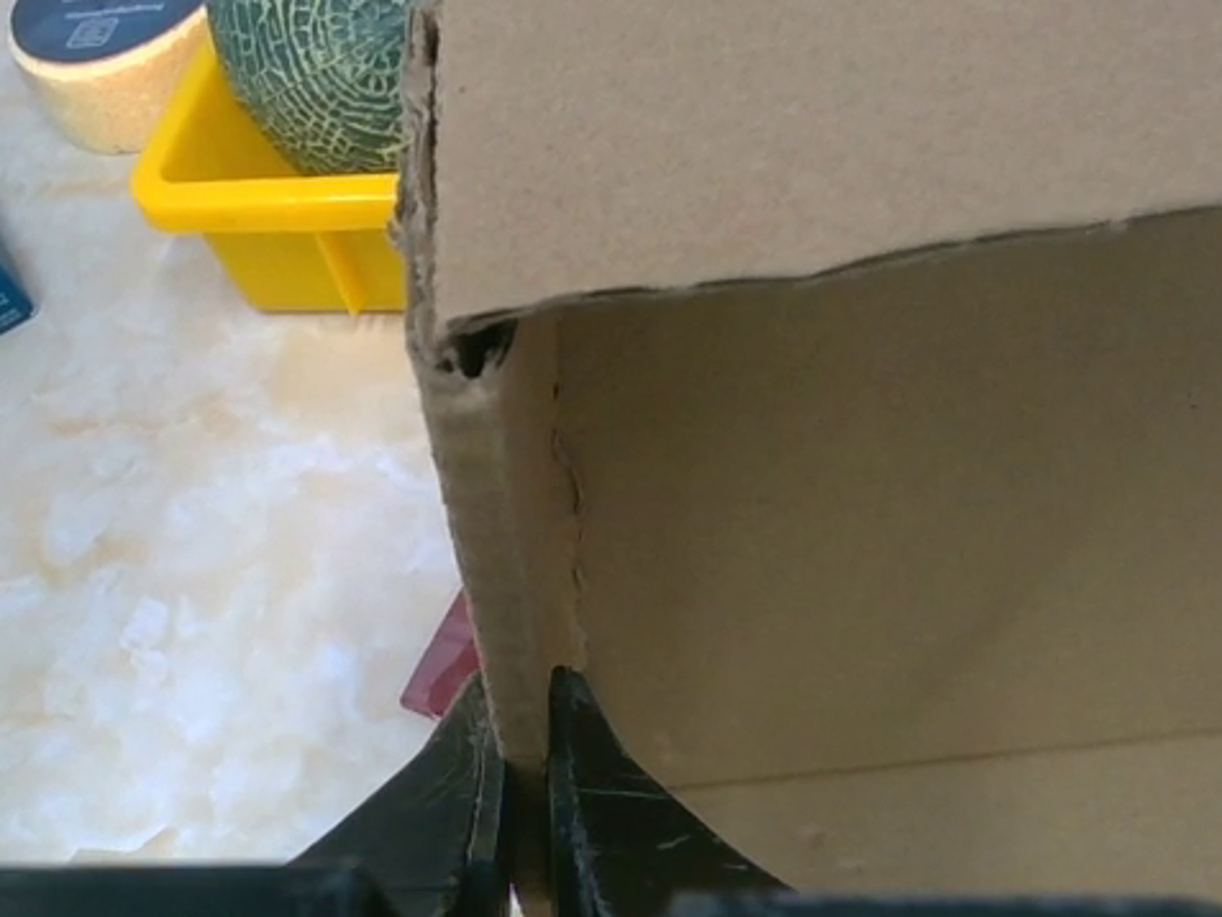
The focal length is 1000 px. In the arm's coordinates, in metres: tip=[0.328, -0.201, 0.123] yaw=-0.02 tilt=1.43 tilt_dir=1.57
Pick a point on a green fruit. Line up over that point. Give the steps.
Green fruit: at (303, 21)
Spot straight below the gripper: (596, 884)
Error right in the image ≈ -0.067 m
Error up in the image ≈ 0.216 m
Image right, in the arm's axes = (cos(yaw), sin(yaw)) = (cos(-0.02), sin(-0.02)) = (1.000, -0.020)
Image up, in the arm's axes = (-sin(yaw), cos(yaw)) = (0.020, 1.000)
Move = error right * image right + error up * image up = -0.067 * (1.000, -0.020) + 0.216 * (0.020, 1.000) = (-0.063, 0.217) m
New position = tip + move = (0.328, -0.201) + (-0.063, 0.217) = (0.265, 0.016) m
Length of the move = sqrt((-0.063)^2 + 0.217^2) = 0.226 m
Lined up to begin with (within 0.02 m)? 0.226 >= 0.02, so no
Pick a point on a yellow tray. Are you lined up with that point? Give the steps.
Yellow tray: at (303, 247)
Spot straight below the gripper: (596, 884)
Error right in the image ≈ -0.083 m
Error up in the image ≈ 0.189 m
Image right, in the arm's axes = (cos(yaw), sin(yaw)) = (cos(-0.02), sin(-0.02)) = (1.000, -0.020)
Image up, in the arm's axes = (-sin(yaw), cos(yaw)) = (0.020, 1.000)
Move = error right * image right + error up * image up = -0.083 * (1.000, -0.020) + 0.189 * (0.020, 1.000) = (-0.079, 0.191) m
New position = tip + move = (0.328, -0.201) + (-0.079, 0.191) = (0.249, -0.010) m
Length of the move = sqrt((-0.079)^2 + 0.191^2) = 0.207 m
Lined up (within 0.02 m)? 0.207 >= 0.02, so no
